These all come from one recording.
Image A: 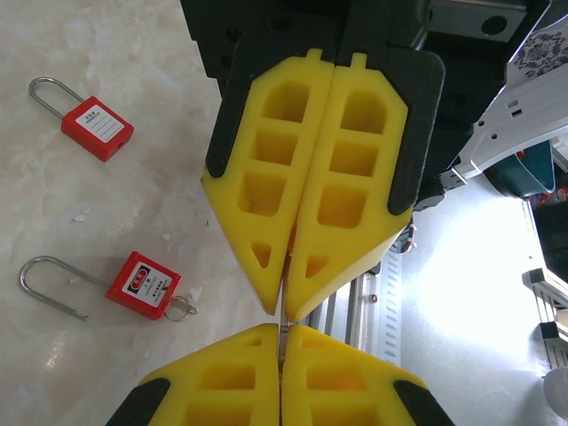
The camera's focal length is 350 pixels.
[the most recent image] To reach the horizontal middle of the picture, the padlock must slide right.
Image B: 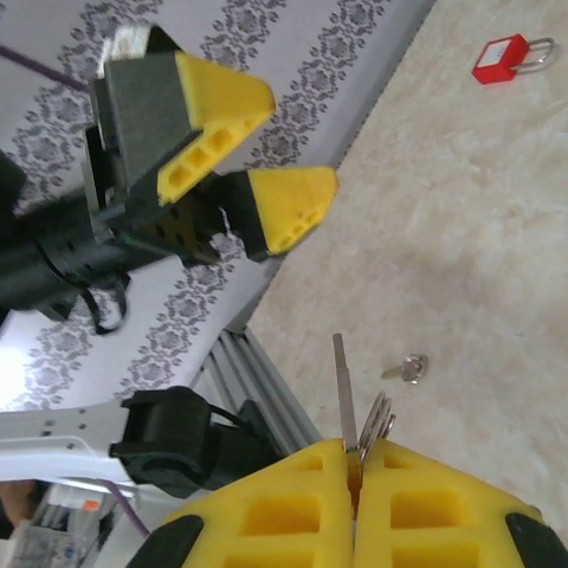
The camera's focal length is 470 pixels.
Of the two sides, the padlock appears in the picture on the right.
